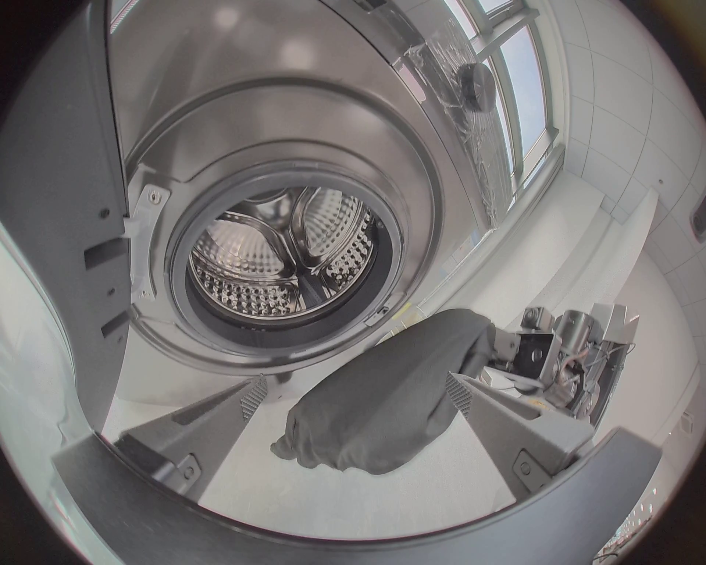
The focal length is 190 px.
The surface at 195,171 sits 11.0 cm from the camera.
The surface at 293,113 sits 11.4 cm from the camera.
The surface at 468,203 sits 26.0 cm from the camera.
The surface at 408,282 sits 35.4 cm from the camera.
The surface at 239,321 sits 30.9 cm from the camera.
